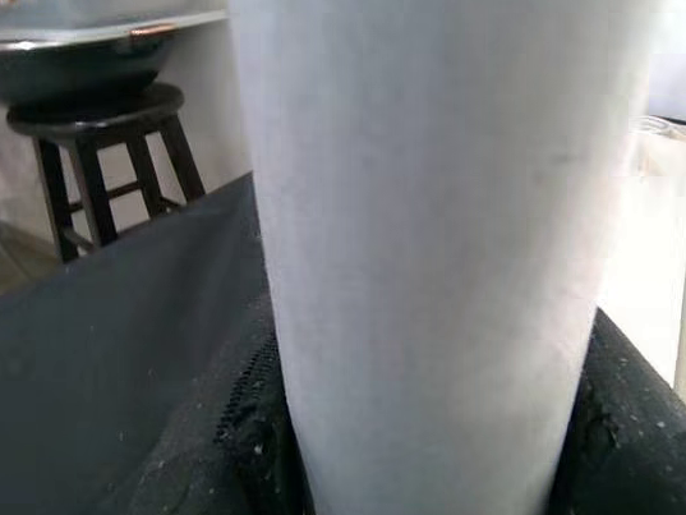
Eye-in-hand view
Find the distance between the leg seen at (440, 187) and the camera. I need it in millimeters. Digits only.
49
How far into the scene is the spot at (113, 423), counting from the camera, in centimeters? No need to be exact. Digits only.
23
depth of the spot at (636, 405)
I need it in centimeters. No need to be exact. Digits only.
6
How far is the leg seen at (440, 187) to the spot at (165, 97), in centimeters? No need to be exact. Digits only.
87
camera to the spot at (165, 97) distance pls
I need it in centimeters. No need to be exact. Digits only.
82
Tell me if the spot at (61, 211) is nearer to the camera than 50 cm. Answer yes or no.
no
